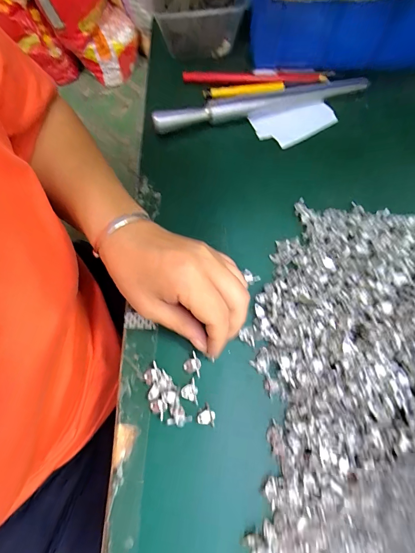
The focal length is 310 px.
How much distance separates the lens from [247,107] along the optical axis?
13.02 inches

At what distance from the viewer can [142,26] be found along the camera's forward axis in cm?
159.5

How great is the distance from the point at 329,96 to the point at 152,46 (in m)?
0.245

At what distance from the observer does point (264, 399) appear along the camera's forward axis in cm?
24.1

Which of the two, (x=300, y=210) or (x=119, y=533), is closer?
(x=119, y=533)

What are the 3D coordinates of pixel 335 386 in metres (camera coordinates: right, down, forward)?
(0.094, 0.081, 0.224)

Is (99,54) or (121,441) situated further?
(99,54)

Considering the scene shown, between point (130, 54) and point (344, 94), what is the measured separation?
167.1 cm

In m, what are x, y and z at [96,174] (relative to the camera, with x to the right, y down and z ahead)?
(-0.094, -0.087, 0.260)

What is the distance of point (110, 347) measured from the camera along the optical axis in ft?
1.096

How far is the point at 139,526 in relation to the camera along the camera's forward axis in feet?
0.710

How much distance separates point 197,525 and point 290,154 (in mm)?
352

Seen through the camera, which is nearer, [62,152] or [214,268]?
[214,268]

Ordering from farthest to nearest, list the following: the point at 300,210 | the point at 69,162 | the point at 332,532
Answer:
1. the point at 300,210
2. the point at 69,162
3. the point at 332,532

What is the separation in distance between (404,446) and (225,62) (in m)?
0.448

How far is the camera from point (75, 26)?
1.504 meters

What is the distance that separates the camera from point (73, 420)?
299 mm

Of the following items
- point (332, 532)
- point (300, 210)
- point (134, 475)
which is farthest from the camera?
point (300, 210)

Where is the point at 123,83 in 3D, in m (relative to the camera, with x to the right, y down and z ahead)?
(-0.432, -0.992, 1.573)

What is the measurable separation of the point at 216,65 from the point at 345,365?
404mm

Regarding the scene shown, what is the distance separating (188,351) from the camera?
0.842 feet

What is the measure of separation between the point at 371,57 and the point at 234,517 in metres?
0.472

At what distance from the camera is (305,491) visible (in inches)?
8.23
